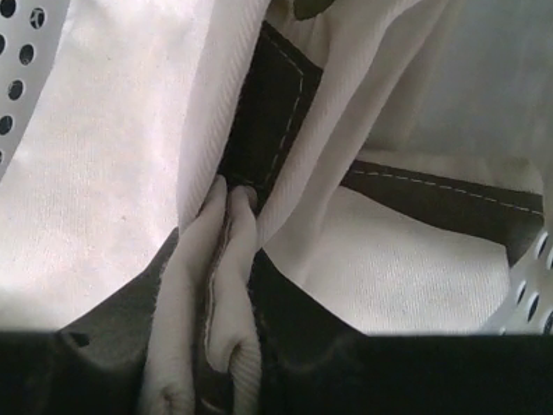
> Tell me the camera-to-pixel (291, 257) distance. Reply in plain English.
That's 164 mm.
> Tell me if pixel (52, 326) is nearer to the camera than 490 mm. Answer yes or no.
Yes.
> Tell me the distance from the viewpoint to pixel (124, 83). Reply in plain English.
It's 183 mm away.
